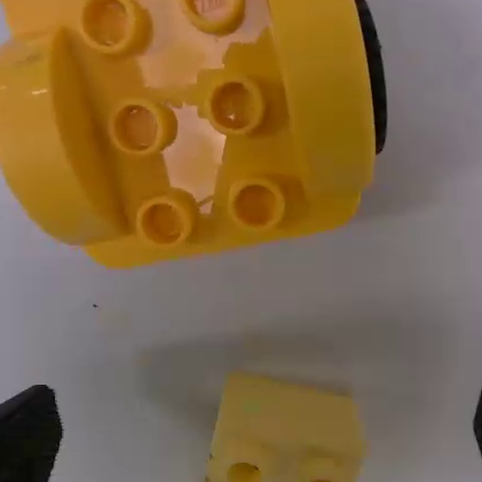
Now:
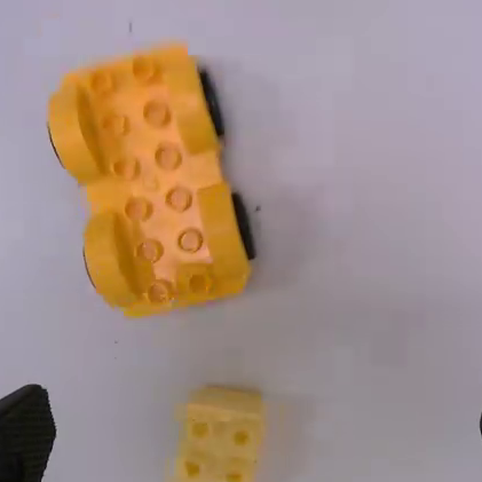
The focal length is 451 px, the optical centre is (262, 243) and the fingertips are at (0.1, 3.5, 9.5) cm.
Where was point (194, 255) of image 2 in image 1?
[247, 140]
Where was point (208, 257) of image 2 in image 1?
[282, 144]
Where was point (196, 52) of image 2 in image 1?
out of view
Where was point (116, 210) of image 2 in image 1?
[64, 22]
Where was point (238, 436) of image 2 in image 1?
out of view
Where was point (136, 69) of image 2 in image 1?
out of view
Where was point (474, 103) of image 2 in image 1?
out of view
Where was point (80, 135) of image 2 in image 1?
out of view
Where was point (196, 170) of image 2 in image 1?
out of view
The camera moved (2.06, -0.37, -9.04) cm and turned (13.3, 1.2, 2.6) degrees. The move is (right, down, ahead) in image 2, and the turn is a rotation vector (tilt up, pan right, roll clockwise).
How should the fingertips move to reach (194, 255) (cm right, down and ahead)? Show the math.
Same point in image 1: (247, 140)
Lens distortion: small
Corrected for the turn = (247, 140) rotated by (-13.3, -1.2, -2.6) degrees = (236, 247)
Disparity in x = 236 − 194 = 42 px
Pixels from centre = 236 − 262 = -26 px
Depth = (focal length × move right − pixels from centre × move ahead) ÷ disparity = (451 × 2.06 − (-26) × (-9.04)) ÷ 42 = (929.06 − 235.04) ÷ 42 = 694.02 ÷ 42 = 16.5 cm
Right of the camera = (x − centre x) × depth ÷ focal length = (194 − 262) × 16.5 ÷ 451 = -2.5 cm
Down from the camera = (y − centre y) × depth ÷ focal length = (255 − 243) × 16.5 ÷ 451 = 0.4 cm
Offset = (right, down, depth) − fingertips = (-2.5, 0.4, 16.5) − (0.1, 3.5, 9.5) = (-2.6, -3.1, 7.0) cm
Between the fingers? no
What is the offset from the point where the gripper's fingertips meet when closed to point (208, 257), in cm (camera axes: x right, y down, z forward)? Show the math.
Same point in image 1: (282, 144)
Lens distortion: small
Corrected for the turn = (282, 144) rotated by (-13.3, -1.2, -2.6) degrees = (270, 250)
Disparity in x = 270 − 208 = 62 px
Pixels from centre = 270 − 262 = 8 px
Depth = (focal length × move right − pixels from centre × move ahead) ÷ disparity = (451 × 2.06 − 8 × (-9.04)) ÷ 62 = (929.06 − (-72.32)) ÷ 62 = 1001.38 ÷ 62 = 16.2 cm
Right of the camera = (x − centre x) × depth ÷ focal length = (208 − 262) × 16.2 ÷ 451 = -1.9 cm
Down from the camera = (y − centre y) × depth ÷ focal length = (257 − 243) × 16.2 ÷ 451 = 0.5 cm
Offset = (right, down, depth) − fingertips = (-1.9, 0.5, 16.2) − (0.1, 3.5, 9.5) = (-2.0, -3.0, 6.7) cm
Between the fingers? no
